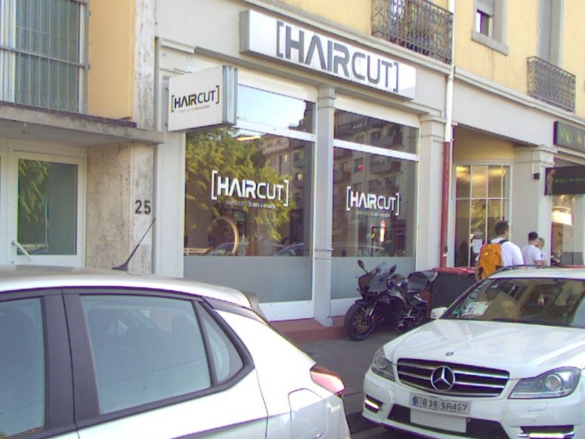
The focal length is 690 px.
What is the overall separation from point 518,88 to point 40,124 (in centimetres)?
1087

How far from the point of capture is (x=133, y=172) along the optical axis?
24.8 ft

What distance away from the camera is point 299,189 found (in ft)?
34.5

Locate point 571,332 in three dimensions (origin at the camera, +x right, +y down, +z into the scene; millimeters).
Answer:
(2065, 838, 5664)

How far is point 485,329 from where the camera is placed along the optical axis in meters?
5.83

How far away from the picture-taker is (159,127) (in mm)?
7612

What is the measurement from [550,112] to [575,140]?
1503 millimetres

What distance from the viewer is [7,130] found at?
23.1 ft

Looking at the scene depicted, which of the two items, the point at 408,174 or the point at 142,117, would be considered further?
the point at 408,174

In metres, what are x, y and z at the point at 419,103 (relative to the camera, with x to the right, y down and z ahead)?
(2.06, -1.88, 12.36)

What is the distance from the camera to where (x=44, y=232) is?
8715 millimetres

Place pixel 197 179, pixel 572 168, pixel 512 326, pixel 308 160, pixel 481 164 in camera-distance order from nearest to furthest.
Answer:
pixel 512 326 → pixel 308 160 → pixel 197 179 → pixel 572 168 → pixel 481 164

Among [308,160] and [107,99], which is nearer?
[107,99]

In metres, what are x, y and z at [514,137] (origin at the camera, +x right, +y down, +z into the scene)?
(4.79, -1.73, 16.58)

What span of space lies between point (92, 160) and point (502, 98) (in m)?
9.48

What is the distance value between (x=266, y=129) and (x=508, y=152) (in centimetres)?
835

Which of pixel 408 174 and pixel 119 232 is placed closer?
pixel 119 232

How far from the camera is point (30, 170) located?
29.5 ft

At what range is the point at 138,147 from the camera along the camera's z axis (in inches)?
299

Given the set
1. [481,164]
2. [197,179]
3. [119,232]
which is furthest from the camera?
[481,164]

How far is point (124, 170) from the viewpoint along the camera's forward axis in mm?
7612

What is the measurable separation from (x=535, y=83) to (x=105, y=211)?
11102mm

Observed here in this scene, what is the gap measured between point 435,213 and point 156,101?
21.1 feet
